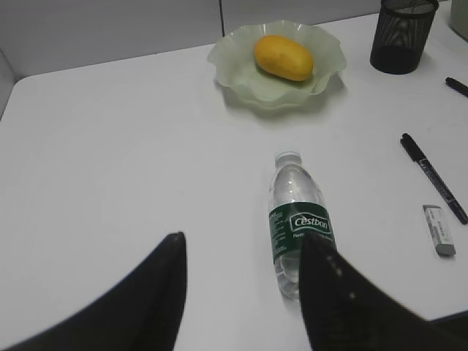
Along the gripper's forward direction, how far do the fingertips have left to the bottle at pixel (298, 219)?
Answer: 201 millimetres.
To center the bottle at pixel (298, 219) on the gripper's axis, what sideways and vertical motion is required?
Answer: Right by 58 millimetres / down by 102 millimetres.
